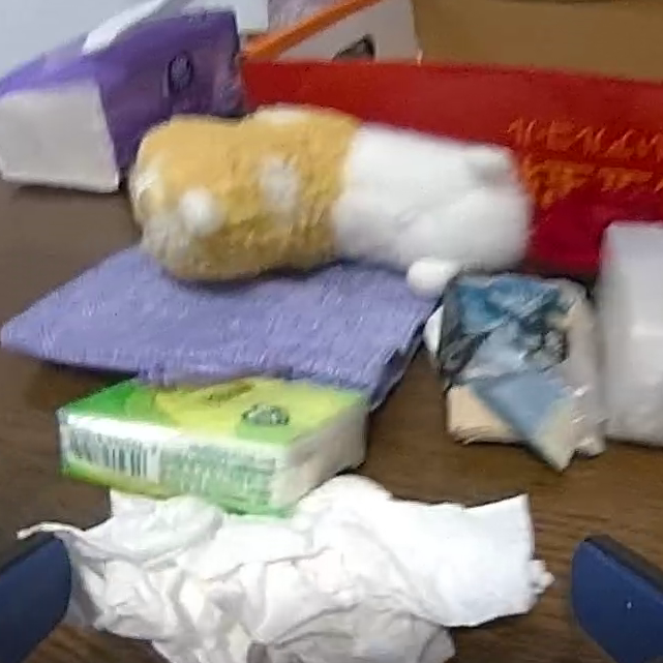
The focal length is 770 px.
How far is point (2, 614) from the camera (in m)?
0.102
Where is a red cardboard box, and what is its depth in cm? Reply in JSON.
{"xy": [631, 142], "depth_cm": 25.7}
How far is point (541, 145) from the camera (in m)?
0.275
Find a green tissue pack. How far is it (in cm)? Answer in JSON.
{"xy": [212, 442], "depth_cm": 16.8}
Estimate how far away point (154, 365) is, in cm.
22.9
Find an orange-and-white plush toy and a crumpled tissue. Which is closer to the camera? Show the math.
Orange-and-white plush toy: at (321, 204), depth ~ 25.6 cm
Crumpled tissue: at (310, 607), depth ~ 12.9 cm
Depths: 12.9 < 25.6
Answer: crumpled tissue
